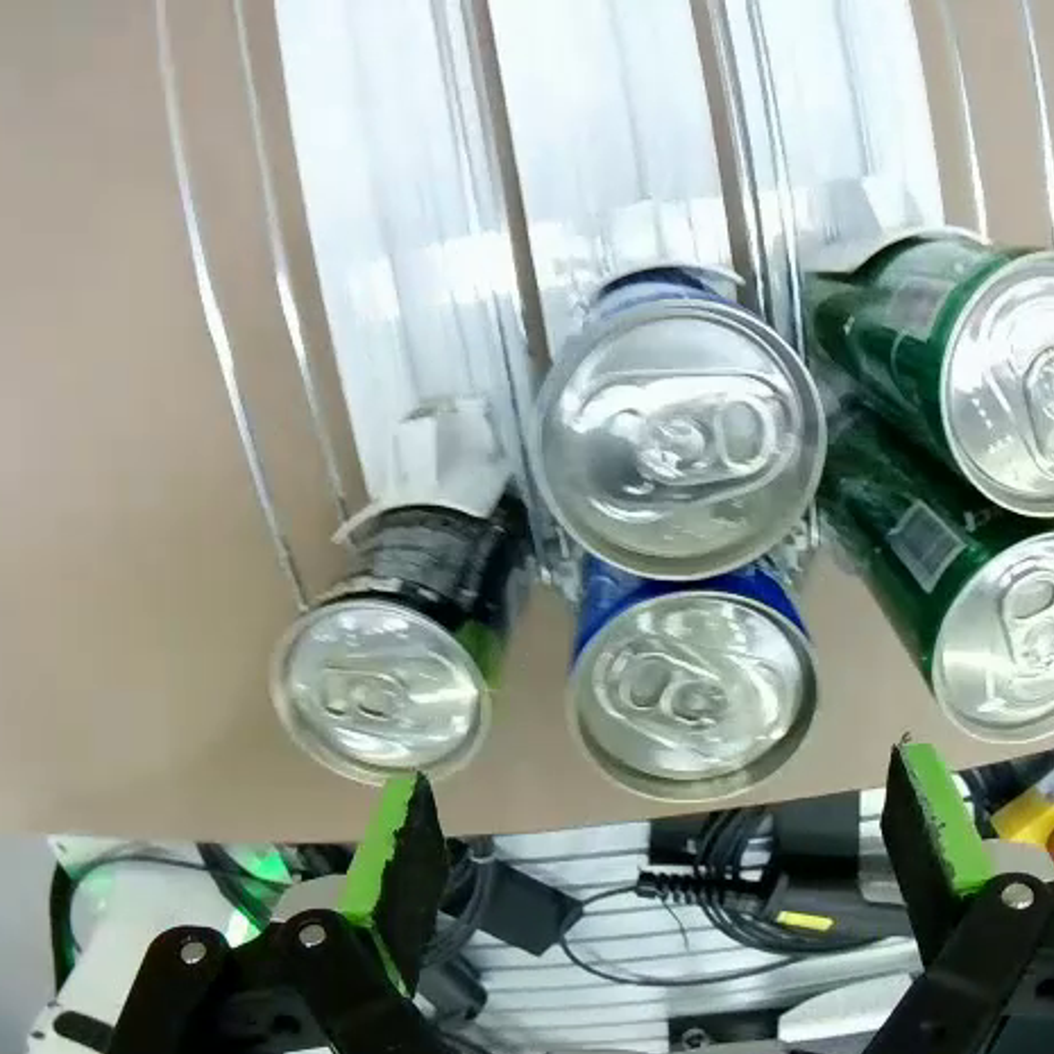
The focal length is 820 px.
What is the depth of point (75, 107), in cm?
23.6
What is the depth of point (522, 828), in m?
0.358
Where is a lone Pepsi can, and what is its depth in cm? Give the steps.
Position in the image: (692, 690)
Opposite edges: (570, 679), (817, 682)
Size in pixels = sqrt((817 - 570)**2 + (682 - 679)**2) = 247 px
Real size ~ 5.0 cm
Depth = focal length * real size / size in pixels = 820 * 5.0 / 247 = 16.6 cm
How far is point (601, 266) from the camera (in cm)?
25.8
